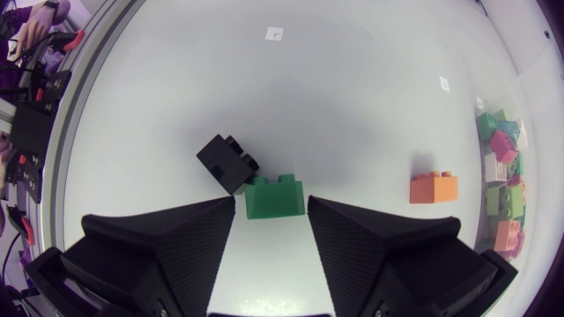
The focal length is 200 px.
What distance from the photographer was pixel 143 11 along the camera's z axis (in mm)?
191

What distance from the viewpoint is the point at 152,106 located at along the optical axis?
15.4 cm

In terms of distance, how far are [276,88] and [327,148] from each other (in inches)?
2.43

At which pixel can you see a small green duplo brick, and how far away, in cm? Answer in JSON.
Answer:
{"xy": [275, 197], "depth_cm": 10.6}

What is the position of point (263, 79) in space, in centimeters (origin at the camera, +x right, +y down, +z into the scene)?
(-0.9, -5.6, 15.7)

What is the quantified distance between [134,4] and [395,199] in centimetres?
39.3

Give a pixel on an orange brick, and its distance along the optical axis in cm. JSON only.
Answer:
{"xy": [434, 187], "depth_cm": 10.5}

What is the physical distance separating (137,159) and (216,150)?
90 mm

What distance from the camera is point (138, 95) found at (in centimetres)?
15.7

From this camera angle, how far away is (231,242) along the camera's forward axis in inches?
5.09

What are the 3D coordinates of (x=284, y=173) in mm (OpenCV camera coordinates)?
(7, 17, 140)

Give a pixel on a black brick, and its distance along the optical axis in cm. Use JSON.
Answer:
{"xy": [227, 163], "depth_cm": 11.0}

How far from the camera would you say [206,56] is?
164 mm

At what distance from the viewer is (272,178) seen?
13.9 centimetres

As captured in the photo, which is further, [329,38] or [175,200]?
[329,38]

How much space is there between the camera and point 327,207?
0.09 m

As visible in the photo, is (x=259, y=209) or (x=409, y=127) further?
(x=409, y=127)

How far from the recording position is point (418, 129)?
0.481 ft

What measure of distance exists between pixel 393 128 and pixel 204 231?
15.7cm
